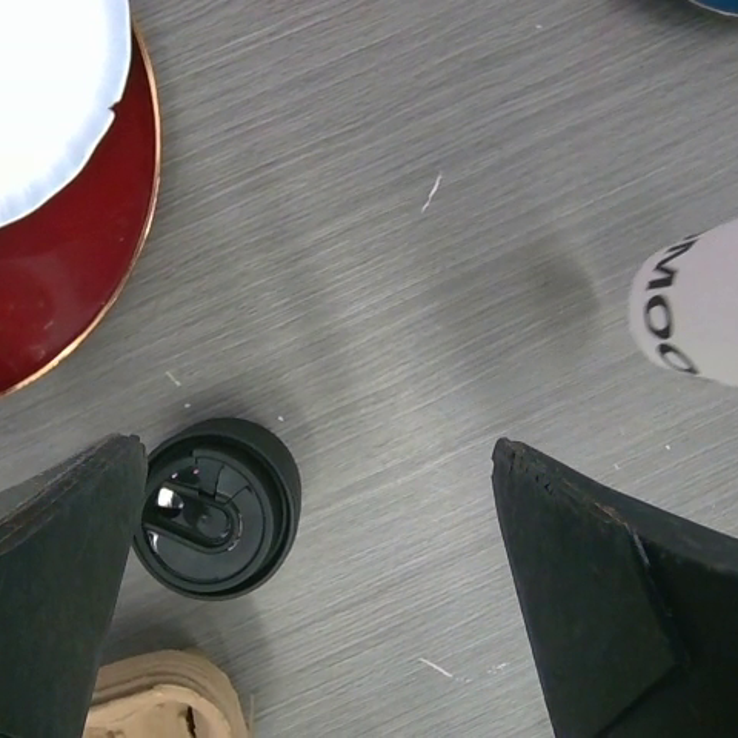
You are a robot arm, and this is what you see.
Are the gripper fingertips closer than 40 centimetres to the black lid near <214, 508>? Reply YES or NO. YES
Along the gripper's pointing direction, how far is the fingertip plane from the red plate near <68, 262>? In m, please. Around 0.186 metres
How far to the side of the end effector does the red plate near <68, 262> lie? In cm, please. Left by 14.4 centimetres
